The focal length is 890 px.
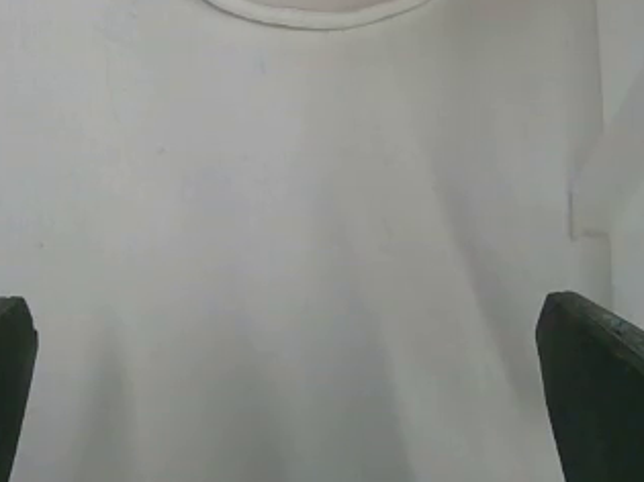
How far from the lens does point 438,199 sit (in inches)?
9.01

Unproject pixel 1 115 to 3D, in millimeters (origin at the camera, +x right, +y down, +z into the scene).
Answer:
(-87, -34, 235)

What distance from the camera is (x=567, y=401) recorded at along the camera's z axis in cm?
13.6

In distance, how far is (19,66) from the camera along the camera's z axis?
243 millimetres

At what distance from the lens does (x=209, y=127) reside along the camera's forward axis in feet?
0.774

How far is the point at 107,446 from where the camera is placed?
0.197 m

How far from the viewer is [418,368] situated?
0.208 m

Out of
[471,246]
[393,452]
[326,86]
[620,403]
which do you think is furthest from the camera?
[326,86]

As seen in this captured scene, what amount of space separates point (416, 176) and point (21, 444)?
11.6 centimetres

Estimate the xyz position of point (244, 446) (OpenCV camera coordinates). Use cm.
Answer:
(-1.7, 4.5, 19.8)

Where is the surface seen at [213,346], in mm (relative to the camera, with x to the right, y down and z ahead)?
(-26, 25, 208)

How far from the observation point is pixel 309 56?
249 mm

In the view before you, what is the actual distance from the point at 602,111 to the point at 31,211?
0.155 meters

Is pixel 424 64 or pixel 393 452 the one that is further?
pixel 424 64

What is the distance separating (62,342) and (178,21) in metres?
0.100

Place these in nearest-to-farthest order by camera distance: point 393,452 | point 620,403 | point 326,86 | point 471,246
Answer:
point 620,403 → point 393,452 → point 471,246 → point 326,86

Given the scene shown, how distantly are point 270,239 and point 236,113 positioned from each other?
40 mm

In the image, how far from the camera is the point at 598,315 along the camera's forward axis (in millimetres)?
131

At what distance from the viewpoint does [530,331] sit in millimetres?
213

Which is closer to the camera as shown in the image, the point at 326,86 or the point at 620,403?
the point at 620,403

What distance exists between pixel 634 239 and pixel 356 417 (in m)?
0.072

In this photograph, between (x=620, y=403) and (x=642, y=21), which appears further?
(x=642, y=21)

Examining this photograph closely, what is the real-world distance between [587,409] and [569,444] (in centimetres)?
1.2
